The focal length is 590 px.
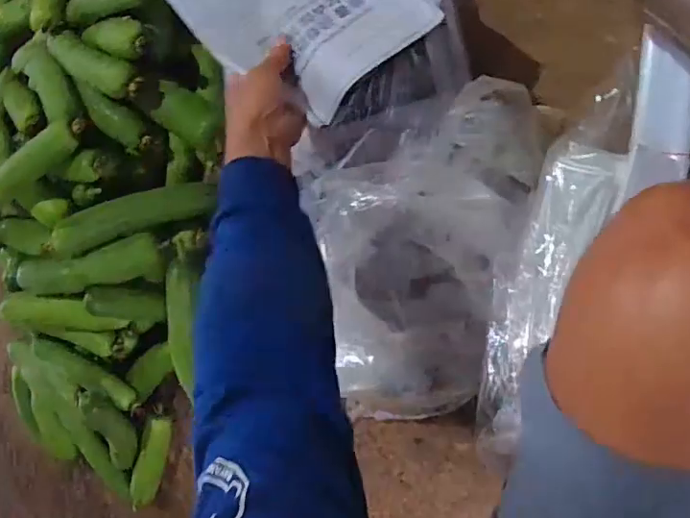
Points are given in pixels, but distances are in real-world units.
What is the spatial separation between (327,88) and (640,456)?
0.434m

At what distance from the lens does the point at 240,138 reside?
0.520 m

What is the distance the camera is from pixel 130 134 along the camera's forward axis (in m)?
0.741

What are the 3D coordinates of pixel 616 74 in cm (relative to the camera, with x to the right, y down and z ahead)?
(28.6, -21.3, 58.6)

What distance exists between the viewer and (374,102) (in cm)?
64.2

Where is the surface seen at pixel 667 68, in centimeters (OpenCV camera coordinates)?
(33.6, -22.1, 55.7)

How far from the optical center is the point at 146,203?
2.475 feet

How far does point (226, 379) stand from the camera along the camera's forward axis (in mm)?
366

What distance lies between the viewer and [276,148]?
530 mm

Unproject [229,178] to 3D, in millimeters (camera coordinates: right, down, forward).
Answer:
(-101, -67, 497)

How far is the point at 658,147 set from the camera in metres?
0.576

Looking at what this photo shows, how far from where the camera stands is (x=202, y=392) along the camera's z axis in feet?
1.234

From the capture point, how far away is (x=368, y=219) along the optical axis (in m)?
0.566
